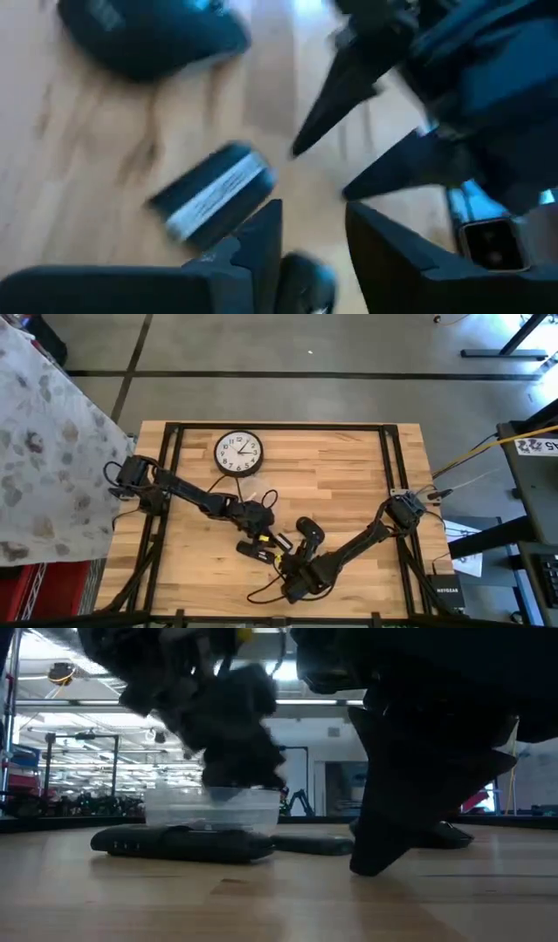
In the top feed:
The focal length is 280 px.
Prompt: Sideways adjustment for the small dark cover near (213, 196)? Report lengths in centimetres. A rough figure will do. Answer in a sentence.
Response: I need to move sideways to line up with the small dark cover near (213, 196), and the move is 5 cm left.

